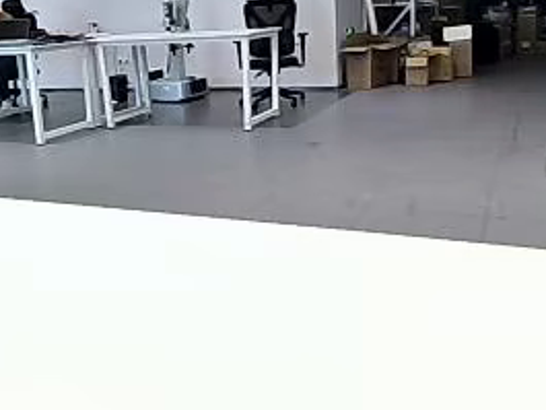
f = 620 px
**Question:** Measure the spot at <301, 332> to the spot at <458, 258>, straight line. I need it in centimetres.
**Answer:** 17.5 centimeters.

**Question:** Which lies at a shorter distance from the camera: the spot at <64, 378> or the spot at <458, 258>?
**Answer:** The spot at <64, 378>.

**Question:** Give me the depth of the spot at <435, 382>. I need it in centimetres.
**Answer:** 34.5 centimeters.

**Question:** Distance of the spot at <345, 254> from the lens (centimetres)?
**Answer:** 53.6 centimeters.

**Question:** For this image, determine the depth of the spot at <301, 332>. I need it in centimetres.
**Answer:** 41.0 centimeters.

